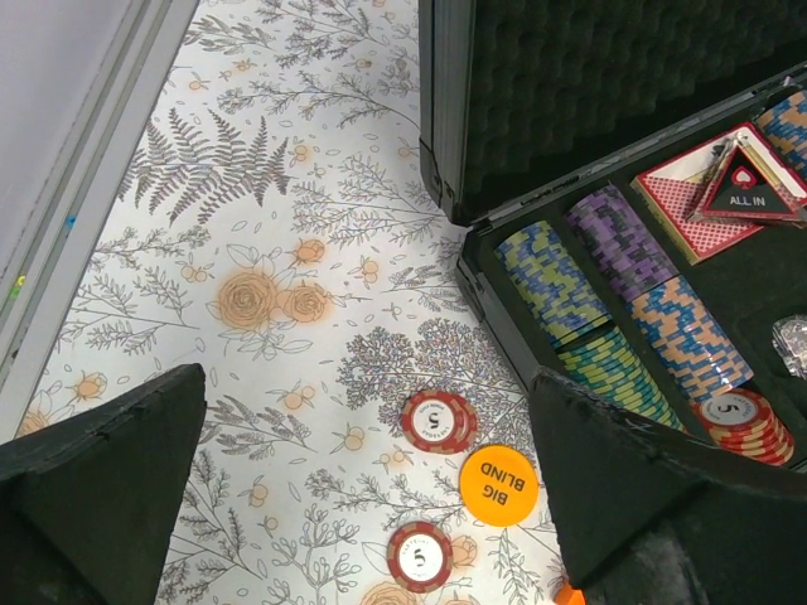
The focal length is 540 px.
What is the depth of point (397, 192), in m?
0.403
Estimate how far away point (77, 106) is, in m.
0.473
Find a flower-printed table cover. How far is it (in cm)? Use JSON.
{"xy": [269, 277], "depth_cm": 38.2}
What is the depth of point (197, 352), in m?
0.366
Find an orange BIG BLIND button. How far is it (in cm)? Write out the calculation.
Pixel: (499, 484)
Edge pixels: (498, 445), (498, 526)
Size in pixels = 526 - 445 = 81 px
Physical size ≈ 4.8 cm
Distance = focal length × physical size / size in pixels = 540 × 4.8 / 81 = 32.0 cm
